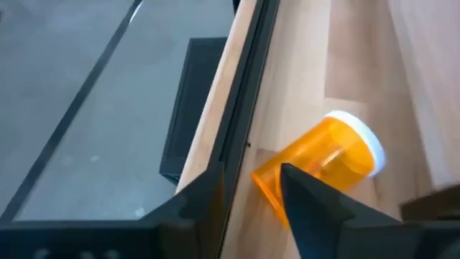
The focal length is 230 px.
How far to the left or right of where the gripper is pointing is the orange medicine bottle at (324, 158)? Just about 3.8 cm right.
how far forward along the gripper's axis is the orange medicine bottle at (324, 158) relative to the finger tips About 1.3 cm along the axis.
